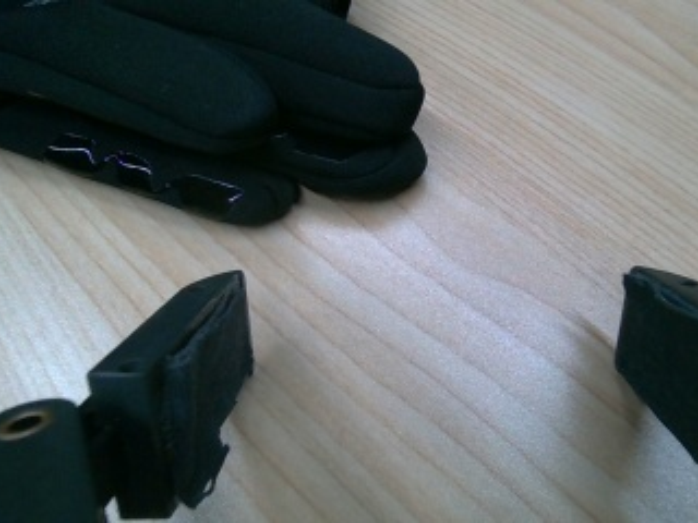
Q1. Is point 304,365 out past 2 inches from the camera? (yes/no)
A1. Yes

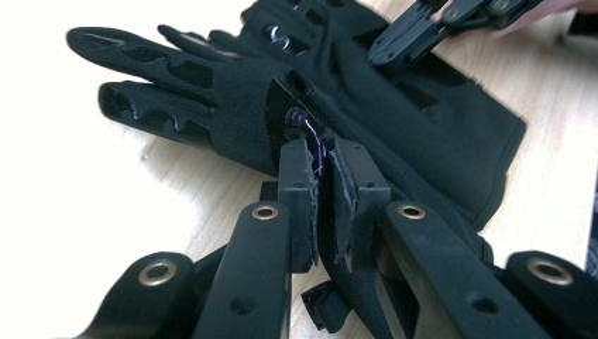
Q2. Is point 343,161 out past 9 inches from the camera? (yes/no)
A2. No

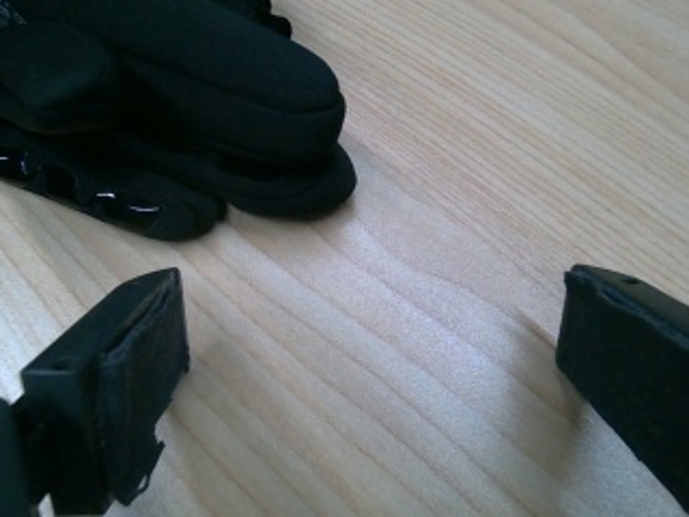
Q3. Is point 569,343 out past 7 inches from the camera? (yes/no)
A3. No

